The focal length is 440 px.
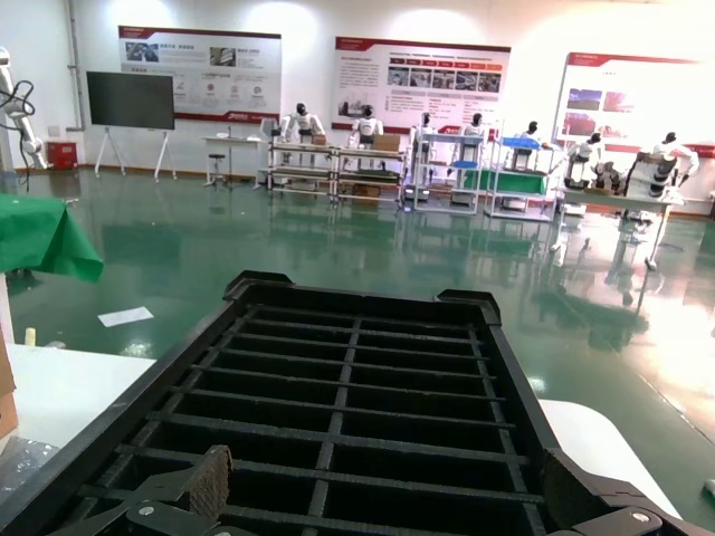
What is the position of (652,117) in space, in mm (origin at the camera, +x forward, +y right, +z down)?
(5784, 3918, -2046)

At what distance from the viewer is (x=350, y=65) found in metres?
6.154

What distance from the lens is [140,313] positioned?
8.376 feet

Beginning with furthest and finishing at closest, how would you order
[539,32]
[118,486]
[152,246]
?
[539,32] > [152,246] > [118,486]

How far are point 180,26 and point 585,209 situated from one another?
257.26 inches

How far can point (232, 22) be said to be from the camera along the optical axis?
6.182 meters

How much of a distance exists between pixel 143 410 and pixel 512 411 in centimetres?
30.8

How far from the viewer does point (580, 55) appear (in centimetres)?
571.7

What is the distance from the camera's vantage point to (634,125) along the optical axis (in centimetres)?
582.8

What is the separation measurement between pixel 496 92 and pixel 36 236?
5.813 metres

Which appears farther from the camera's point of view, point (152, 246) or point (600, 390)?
point (152, 246)

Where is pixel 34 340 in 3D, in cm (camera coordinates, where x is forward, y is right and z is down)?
(213.9, -161.1, 34.3)

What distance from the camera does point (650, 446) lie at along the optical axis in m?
1.808

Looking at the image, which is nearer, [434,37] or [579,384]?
[579,384]

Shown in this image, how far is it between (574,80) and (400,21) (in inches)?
97.71

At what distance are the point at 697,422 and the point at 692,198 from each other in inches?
207.63

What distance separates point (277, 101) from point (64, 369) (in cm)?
633.5

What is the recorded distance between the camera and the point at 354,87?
6219 mm

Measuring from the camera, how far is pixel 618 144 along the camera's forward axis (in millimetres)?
5893

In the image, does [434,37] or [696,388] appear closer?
[696,388]

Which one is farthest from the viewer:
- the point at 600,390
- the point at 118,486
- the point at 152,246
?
the point at 152,246

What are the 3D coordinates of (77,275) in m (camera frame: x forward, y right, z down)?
(1.924, -1.252, 0.020)

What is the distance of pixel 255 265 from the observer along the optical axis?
138.57 inches
